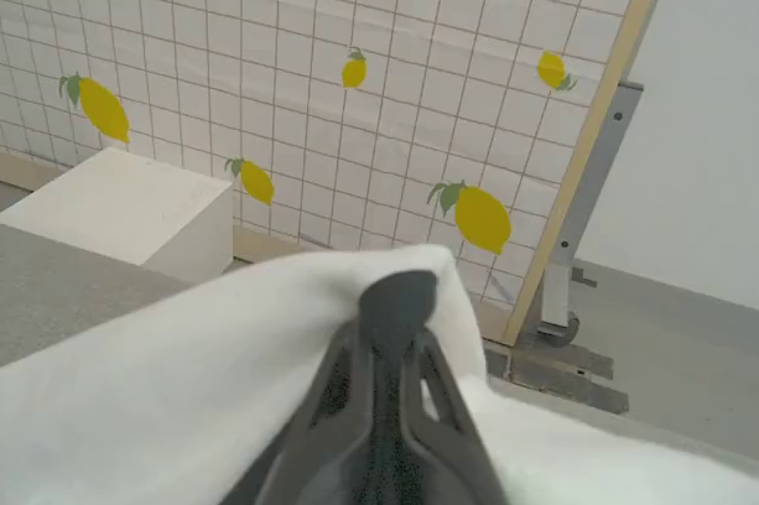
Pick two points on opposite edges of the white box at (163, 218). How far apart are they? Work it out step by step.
Real size ≈ 26.8 cm
Edge pixels: (50, 183), (232, 239)
Size in the image = √((232 − 50)² + (239 − 183)²) = 190 px
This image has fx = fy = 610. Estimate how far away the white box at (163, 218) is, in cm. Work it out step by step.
Depth = focal length × real size ÷ size in the image = 610 × 26.8 ÷ 190 = 86.0 cm
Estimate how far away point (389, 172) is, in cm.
82.6
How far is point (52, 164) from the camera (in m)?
1.02
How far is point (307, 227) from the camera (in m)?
0.92
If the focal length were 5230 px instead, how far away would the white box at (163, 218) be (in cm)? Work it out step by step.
Depth = focal length × real size ÷ size in the image = 5230 × 26.8 ÷ 190 = 737.7 cm
